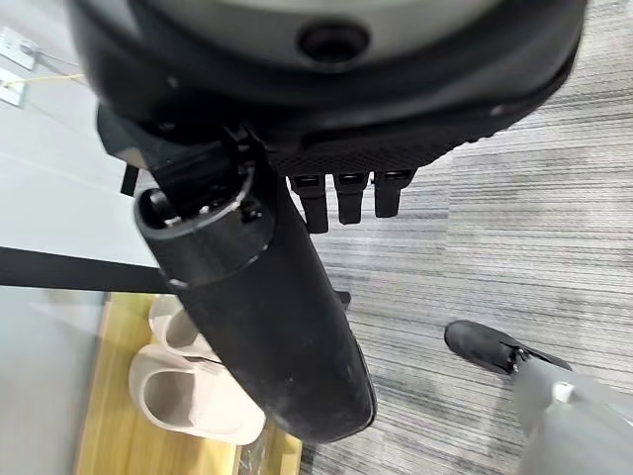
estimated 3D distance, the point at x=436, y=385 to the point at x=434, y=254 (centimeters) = 24
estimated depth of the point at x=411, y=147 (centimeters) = 6
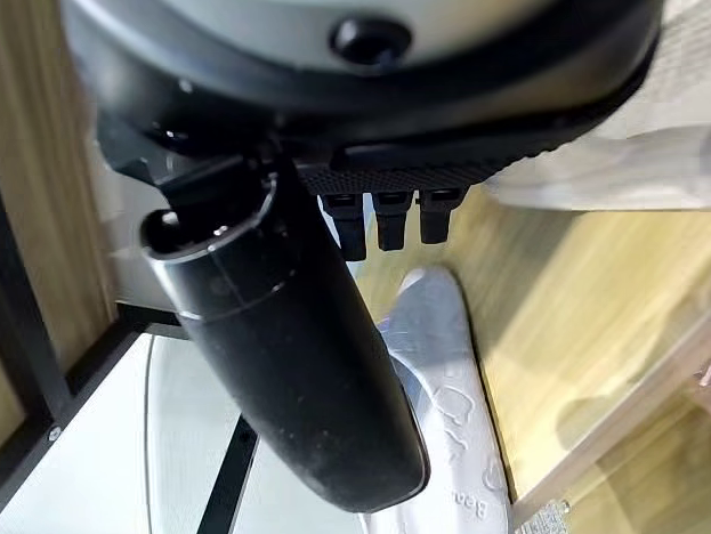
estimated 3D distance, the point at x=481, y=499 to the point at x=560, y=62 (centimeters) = 18
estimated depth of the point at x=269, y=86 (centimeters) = 5
